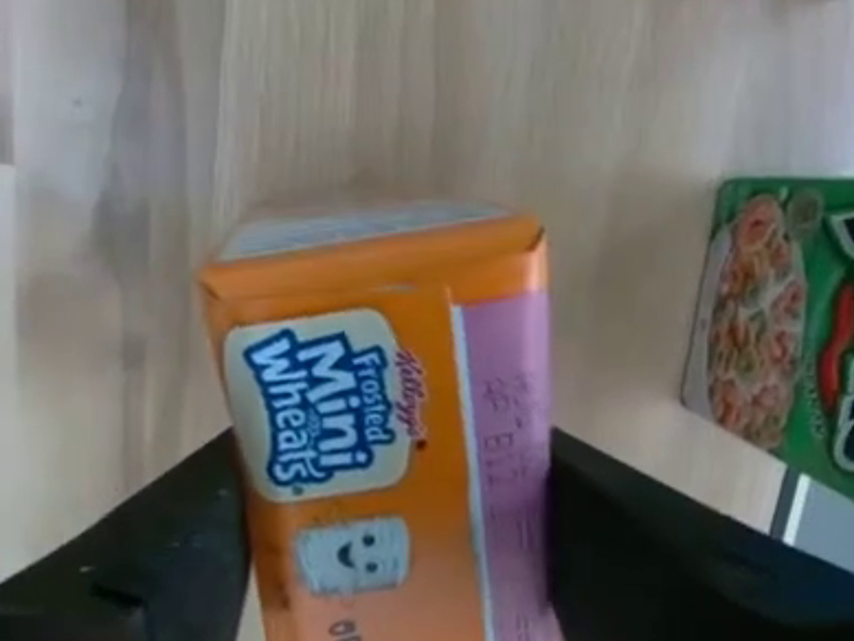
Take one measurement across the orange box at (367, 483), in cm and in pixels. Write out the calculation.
True size ≈ 3.8 cm
Opposite edges: (248, 494), (547, 467)
Size in the image = sqrt((547 - 248)^2 + (494 - 467)^2) = 300 px
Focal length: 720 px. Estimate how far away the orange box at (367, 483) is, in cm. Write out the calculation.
Distance = focal length * true size / size in the image = 720 * 3.8 / 300 = 9.1 cm
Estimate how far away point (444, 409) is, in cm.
8.7
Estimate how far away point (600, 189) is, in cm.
21.1
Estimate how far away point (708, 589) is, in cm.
6.2
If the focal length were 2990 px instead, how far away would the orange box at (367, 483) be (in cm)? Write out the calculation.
Distance = focal length * true size / size in the image = 2990 * 3.8 / 300 = 37.9 cm
